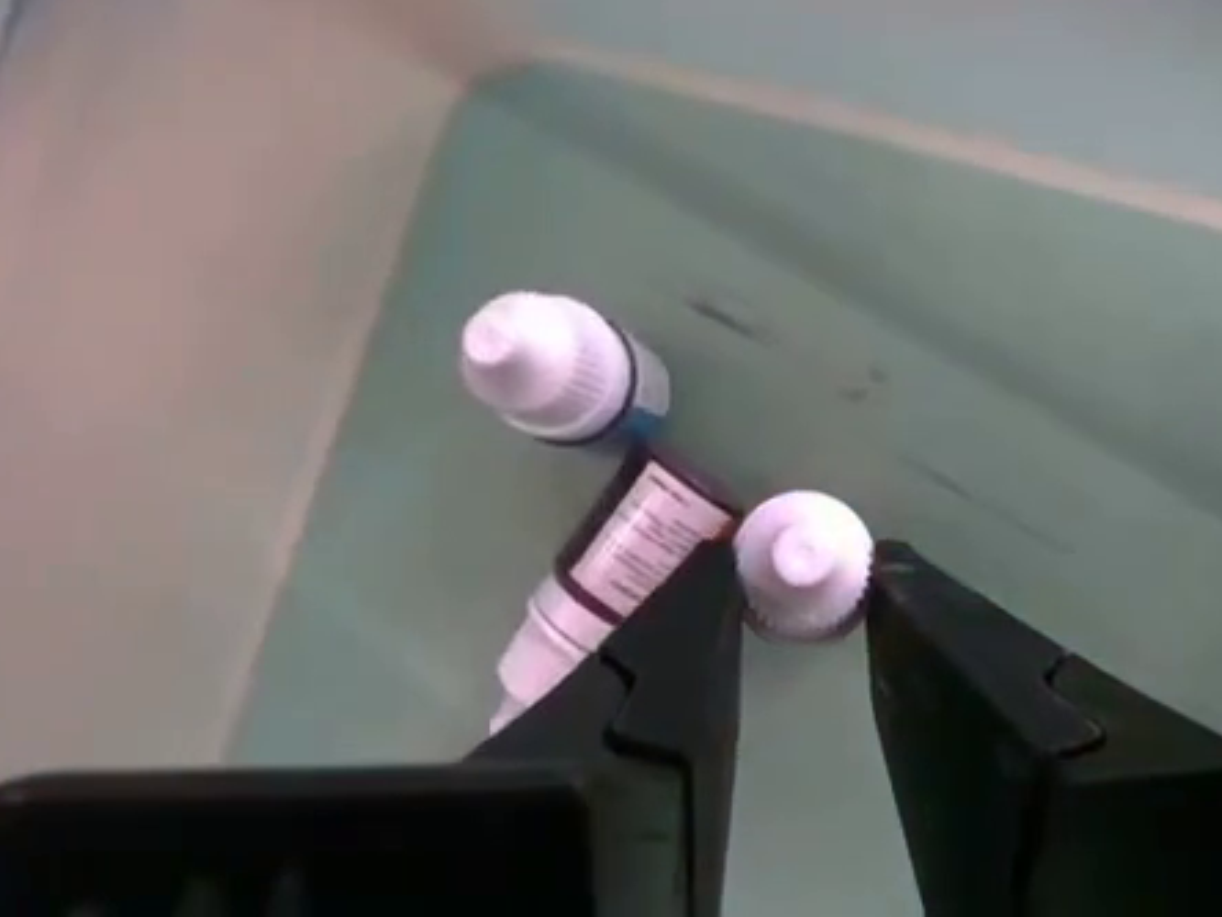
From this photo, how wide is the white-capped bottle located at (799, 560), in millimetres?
15 mm
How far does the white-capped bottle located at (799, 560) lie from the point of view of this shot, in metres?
0.095 m
